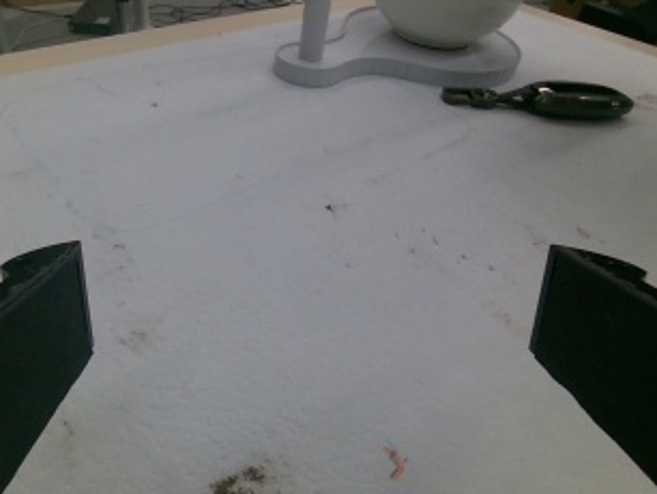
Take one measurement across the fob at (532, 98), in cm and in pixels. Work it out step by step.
Actual size ≈ 15.2 cm
Edge pixels: (443, 93), (631, 104)
Size in pixels = √((631 − 443)² + (104 − 93)²) = 188 px
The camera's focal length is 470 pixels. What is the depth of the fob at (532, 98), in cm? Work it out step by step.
Depth = focal length × actual size / size in pixels = 470 × 15.2 / 188 = 38.0 cm
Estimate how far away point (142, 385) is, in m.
0.176
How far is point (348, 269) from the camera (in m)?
0.233
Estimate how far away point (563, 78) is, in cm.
45.4
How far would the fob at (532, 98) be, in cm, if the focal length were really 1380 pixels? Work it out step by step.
Depth = focal length × actual size / size in pixels = 1380 × 15.2 / 188 = 111.6 cm
